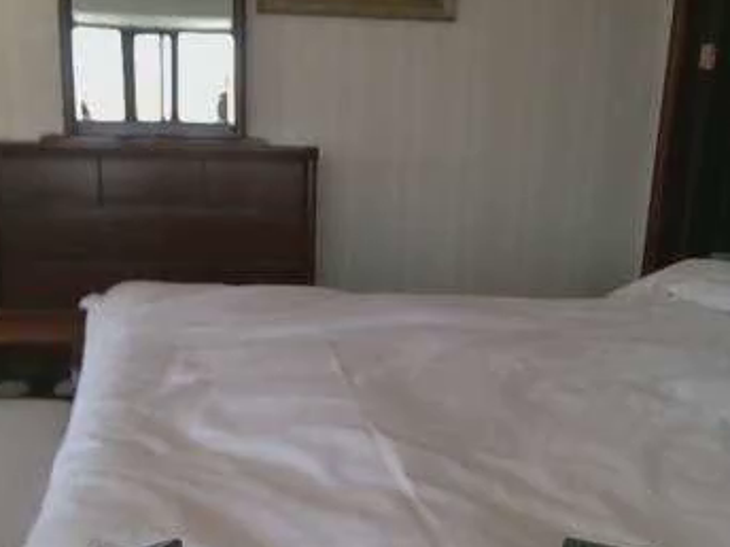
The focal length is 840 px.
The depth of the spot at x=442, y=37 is 357.4cm.
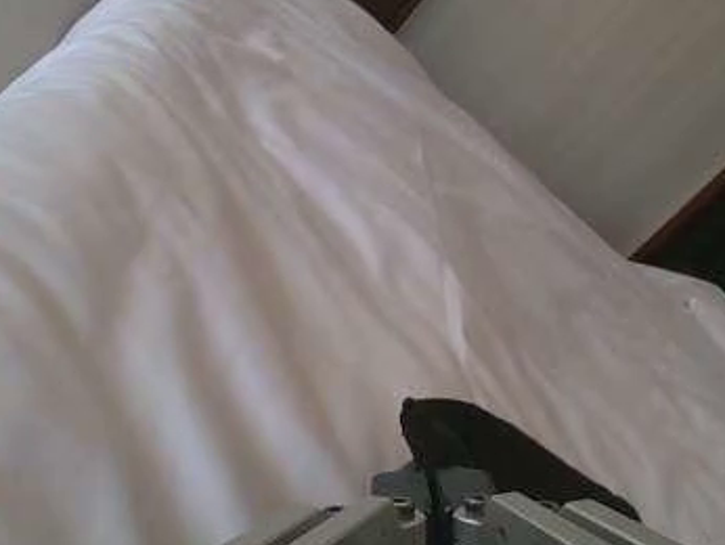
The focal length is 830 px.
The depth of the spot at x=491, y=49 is 334.7cm.
